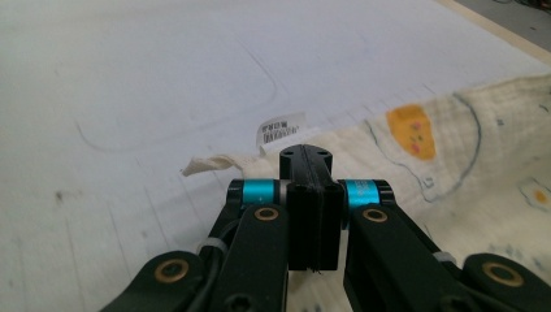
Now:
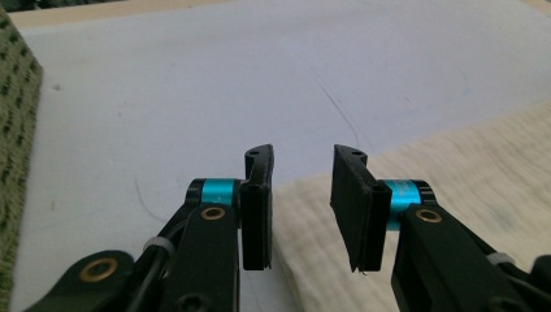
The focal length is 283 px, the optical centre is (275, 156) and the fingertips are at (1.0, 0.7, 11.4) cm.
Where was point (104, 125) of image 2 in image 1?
[42, 82]
